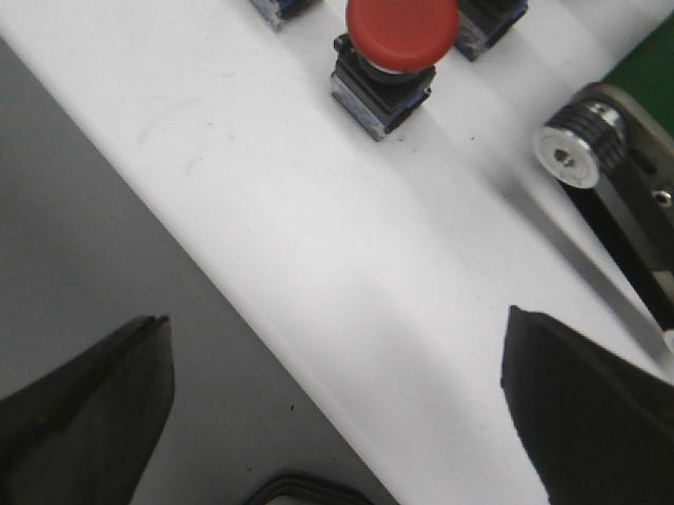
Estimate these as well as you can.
Who's farther from the camera here, the point at <131, 448> or the point at <518, 453>?
Answer:
the point at <518, 453>
Who's farther from the camera here, the point at <557, 76> or the point at <628, 230>?
Answer:
the point at <557, 76>
Who's farther from the camera here, the point at <158, 410> or the point at <340, 213>?
Answer:
the point at <340, 213>
